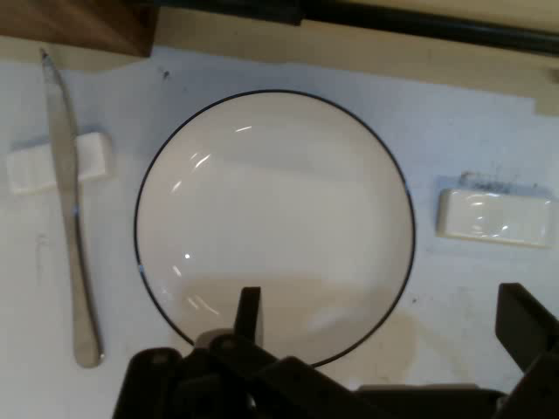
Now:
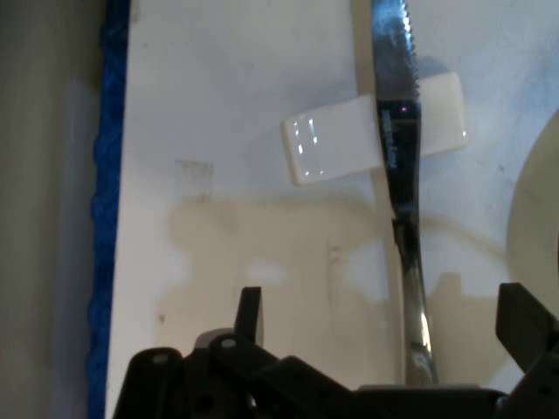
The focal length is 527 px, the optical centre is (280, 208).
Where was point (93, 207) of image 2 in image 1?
out of view
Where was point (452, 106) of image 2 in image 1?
[95, 151]
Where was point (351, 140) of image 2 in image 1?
[41, 169]
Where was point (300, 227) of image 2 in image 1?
[21, 223]
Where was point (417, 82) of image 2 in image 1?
[76, 137]
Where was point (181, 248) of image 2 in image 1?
out of view
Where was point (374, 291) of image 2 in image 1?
[63, 263]
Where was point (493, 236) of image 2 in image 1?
[131, 228]
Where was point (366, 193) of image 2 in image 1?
[60, 202]
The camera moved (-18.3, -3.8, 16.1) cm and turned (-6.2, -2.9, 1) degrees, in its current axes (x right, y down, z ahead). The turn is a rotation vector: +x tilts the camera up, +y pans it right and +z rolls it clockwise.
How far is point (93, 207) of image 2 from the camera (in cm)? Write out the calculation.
Same point in image 1: out of view, so can't triangulate
Estimated depth ≈ 49.8 cm
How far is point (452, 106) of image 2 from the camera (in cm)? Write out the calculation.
Same point in image 1: (95, 151)
Lens distortion: small
Corrected for the turn = (95, 151) rotated by (6.2, 2.9, -1) degrees = (120, 97)
Parallax in x = 120 - 452 = -332 px
Pixels from centre = 120 - 280 = -160 px
Depth = (focal length × move right - pixels from centre × move ahead) / parallax = (527 × (-18.3) - (-160) × 16.1) / (-332) = (-9644.1 - (-2576)) / (-332) = -7068.1 / (-332) = 21.3 cm
